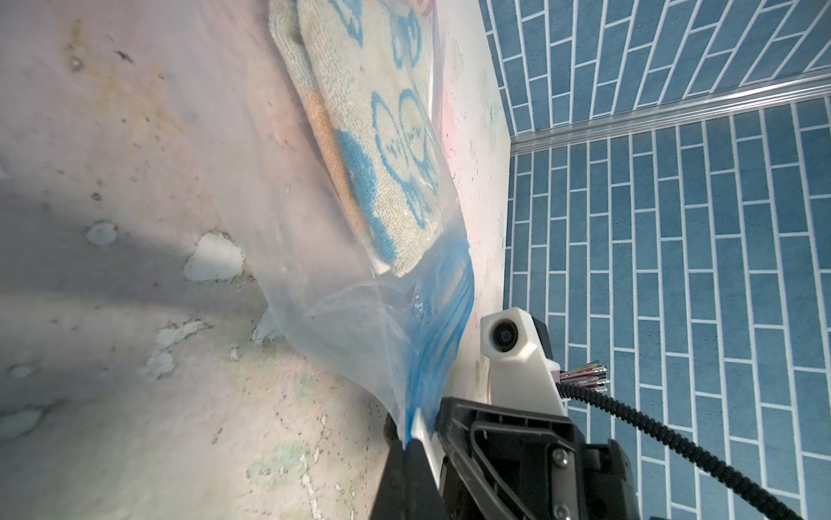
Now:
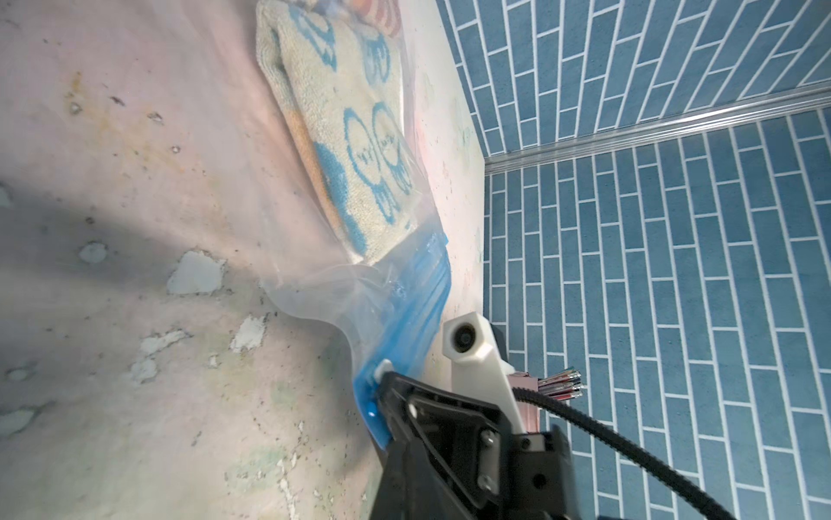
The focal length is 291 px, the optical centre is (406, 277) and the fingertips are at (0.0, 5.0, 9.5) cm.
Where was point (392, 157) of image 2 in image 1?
[419, 152]
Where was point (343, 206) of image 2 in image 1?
[369, 207]
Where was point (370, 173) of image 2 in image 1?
[399, 168]
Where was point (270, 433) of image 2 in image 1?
[293, 427]
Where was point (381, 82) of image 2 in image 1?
[410, 66]
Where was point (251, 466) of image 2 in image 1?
[273, 462]
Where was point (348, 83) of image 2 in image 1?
[375, 63]
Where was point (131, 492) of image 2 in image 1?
[150, 493]
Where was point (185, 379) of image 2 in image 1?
[204, 374]
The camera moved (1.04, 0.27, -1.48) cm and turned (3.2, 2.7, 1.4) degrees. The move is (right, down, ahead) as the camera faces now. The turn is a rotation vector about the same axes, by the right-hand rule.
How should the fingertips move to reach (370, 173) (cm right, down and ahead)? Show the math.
In image 1: (399, 168)
Lens distortion: small
Without the rotation = (399, 168) rotated by (-3.2, -2.7, -1.4) degrees = (383, 186)
Shift in x = 383 - 370 = 13 px
Pixels from centre = 383 - 406 = -23 px
Depth = (focal length × move right - pixels from centre × move ahead) / shift = (291 × 1.04 - (-23) × (-1.48)) / 13 = (302.64 - 34.04) / 13 = 268.6 / 13 = 20.7 cm
Right of the camera ≈ -2.6 cm
Down from the camera ≈ -7.0 cm
From the fingertips = (right, down, depth) - fingertips = (-2.6, -7.0, 20.7) - (0.0, 5.0, 9.5) = (-2.6, -12.0, 11.2) cm
If I closed now, would that point be between the fingertips? no
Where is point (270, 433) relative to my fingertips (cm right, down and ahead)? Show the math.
In image 1: (293, 427)
Lens distortion: small
Without the rotation = (293, 427) rotated by (-3.2, -2.7, -1.4) degrees = (277, 455)
Shift in y = 455 - 433 = 22 px
Pixels from centre = 455 - 277 = 178 px
Depth = (focal length × move down - pixels from centre × move ahead) / shift = (291 × 0.27 - 178 × (-1.48)) / 22 = (78.57 - (-263.44)) / 22 = 342.01 / 22 = 15.5 cm
Right of the camera ≈ -7.2 cm
Down from the camera ≈ 7.7 cm
From the fingertips = (right, down, depth) - fingertips = (-7.2, 7.7, 15.5) - (0.0, 5.0, 9.5) = (-7.2, 2.7, 6.0) cm
If I closed now, would that point be between the fingertips? no
